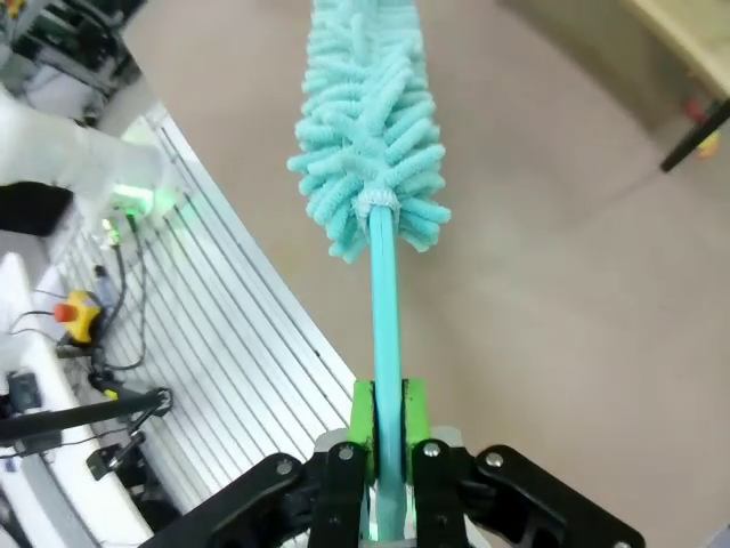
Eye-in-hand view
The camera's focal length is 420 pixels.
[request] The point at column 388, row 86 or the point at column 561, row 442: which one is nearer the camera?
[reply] the point at column 388, row 86
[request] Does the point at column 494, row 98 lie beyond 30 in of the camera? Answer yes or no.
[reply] no
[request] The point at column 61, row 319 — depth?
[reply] about 28.2 in
